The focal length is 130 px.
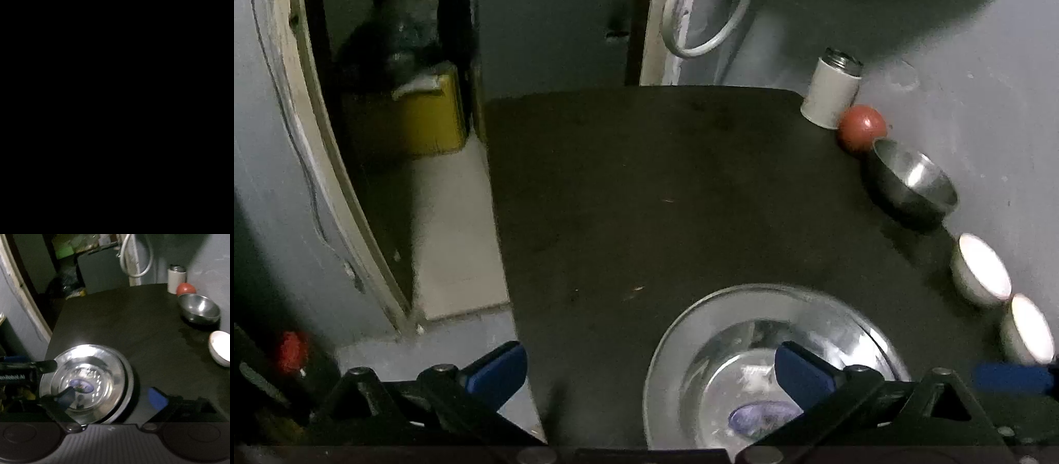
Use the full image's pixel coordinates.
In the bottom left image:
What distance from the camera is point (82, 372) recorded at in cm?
25.0

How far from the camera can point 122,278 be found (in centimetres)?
104.5

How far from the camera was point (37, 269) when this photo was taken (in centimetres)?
128.2

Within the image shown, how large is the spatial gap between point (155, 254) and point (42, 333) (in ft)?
3.109

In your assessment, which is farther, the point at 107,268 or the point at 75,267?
the point at 75,267

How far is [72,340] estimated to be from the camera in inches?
13.42

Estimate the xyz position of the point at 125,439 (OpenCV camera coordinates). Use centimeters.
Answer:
(0.4, 3.7, 4.5)

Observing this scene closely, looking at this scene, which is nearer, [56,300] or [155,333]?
[155,333]

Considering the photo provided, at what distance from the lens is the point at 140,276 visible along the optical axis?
0.613m

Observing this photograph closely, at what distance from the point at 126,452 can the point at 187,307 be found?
373 mm

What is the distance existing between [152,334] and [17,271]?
0.915m

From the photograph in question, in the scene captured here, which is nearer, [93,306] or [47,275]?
[93,306]

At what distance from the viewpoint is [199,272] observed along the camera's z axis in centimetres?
29.3

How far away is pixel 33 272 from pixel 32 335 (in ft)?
3.321

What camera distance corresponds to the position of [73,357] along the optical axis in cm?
25.8

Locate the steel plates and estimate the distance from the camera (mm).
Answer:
(85, 384), 233 mm

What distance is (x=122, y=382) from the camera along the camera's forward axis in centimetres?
19.8

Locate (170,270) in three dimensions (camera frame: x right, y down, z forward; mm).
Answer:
(195, -281, 372)
